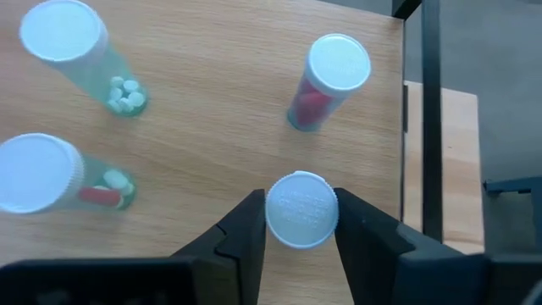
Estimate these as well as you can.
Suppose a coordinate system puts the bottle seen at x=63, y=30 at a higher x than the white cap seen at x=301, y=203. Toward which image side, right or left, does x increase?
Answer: Left
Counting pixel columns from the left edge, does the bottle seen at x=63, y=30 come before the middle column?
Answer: Yes
